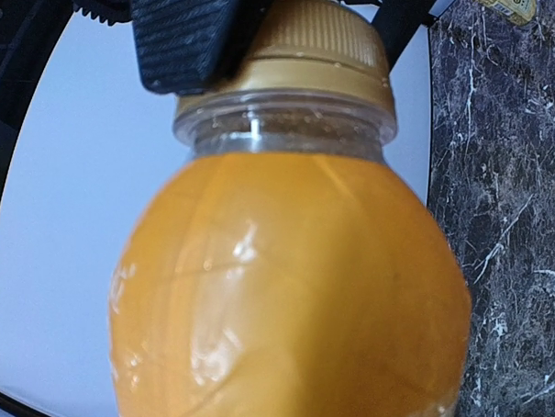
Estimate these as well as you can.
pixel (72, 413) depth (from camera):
0.486m
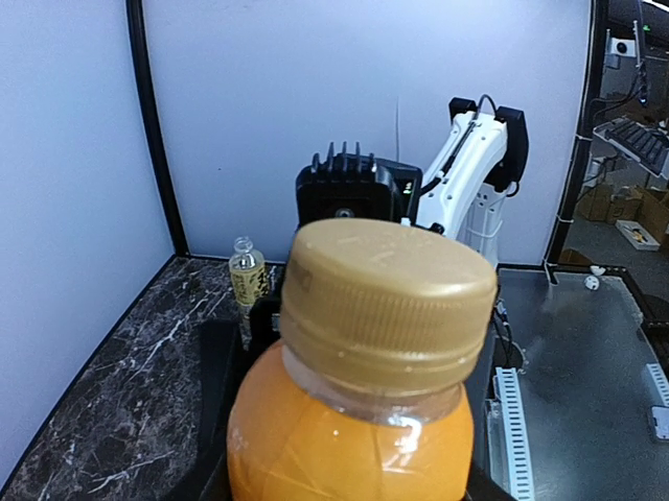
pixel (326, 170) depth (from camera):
0.127m
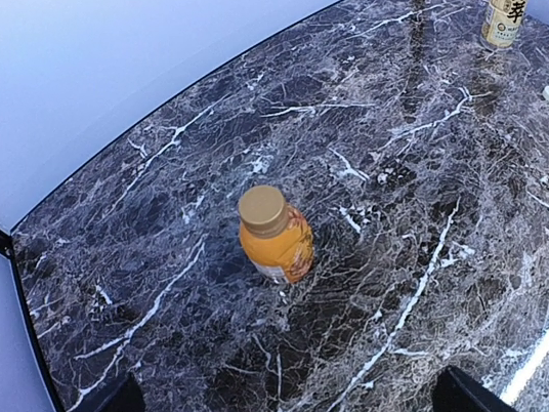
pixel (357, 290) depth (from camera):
0.349m
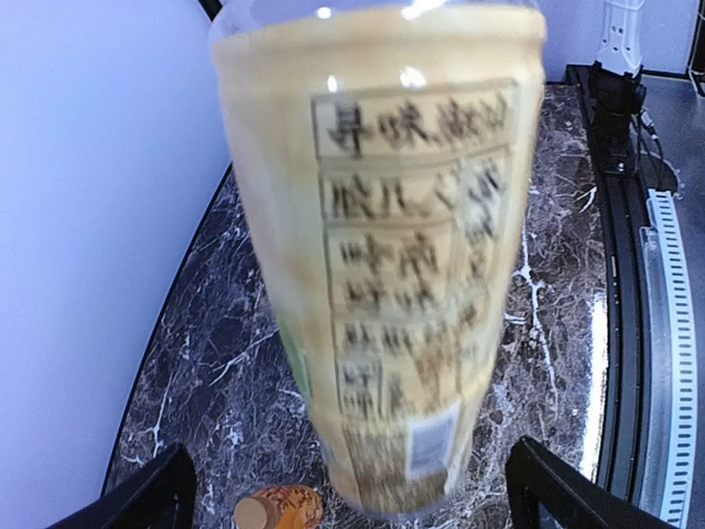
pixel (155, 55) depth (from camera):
0.599m
